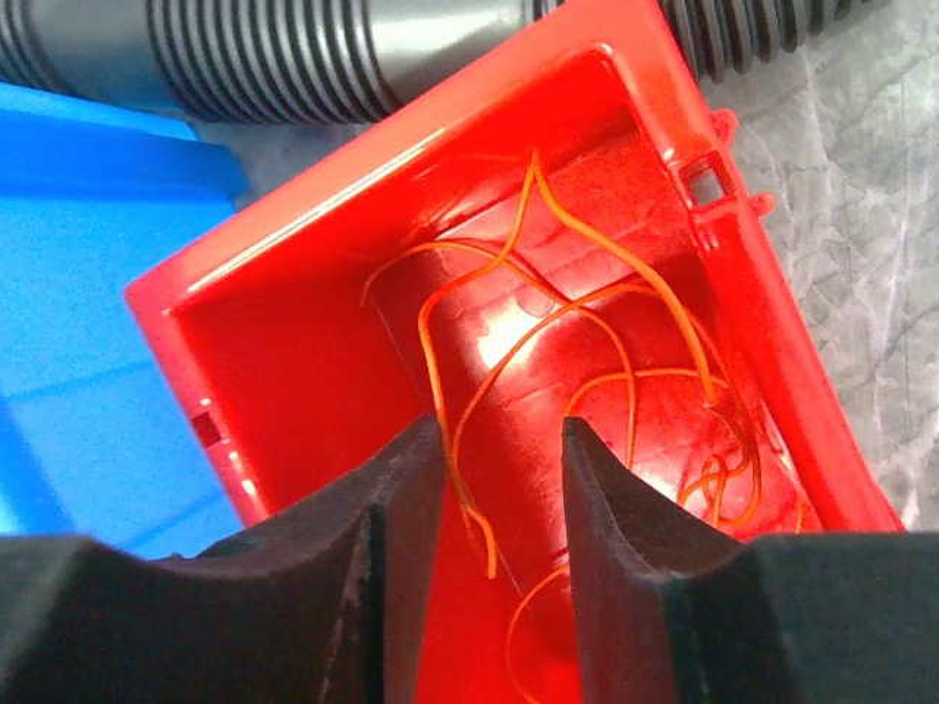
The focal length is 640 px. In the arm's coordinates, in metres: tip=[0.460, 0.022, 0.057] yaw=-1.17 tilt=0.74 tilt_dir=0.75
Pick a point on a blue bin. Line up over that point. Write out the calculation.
Blue bin: pixel (56, 189)
Going straight down, the gripper lands at: (551, 384)
Offset right in the image ≈ -0.101 m
Offset up in the image ≈ 0.056 m
Image right, in the arm's axes = (cos(yaw), sin(yaw)) = (cos(-1.17), sin(-1.17)) = (0.390, -0.921)
Image up, in the arm's axes = (-sin(yaw), cos(yaw)) = (0.921, 0.390)
Move = offset right × image right + offset up × image up = -0.101 × (0.390, -0.921) + 0.056 × (0.921, 0.390) = (0.012, 0.115) m
Target = tip + move = (0.460, 0.022) + (0.012, 0.115) = (0.472, 0.137) m
Length of the move = √(0.012² + 0.115²) = 0.116 m
Lined up before the move (within 0.02 m)? 0.116 ≥ 0.02, so no
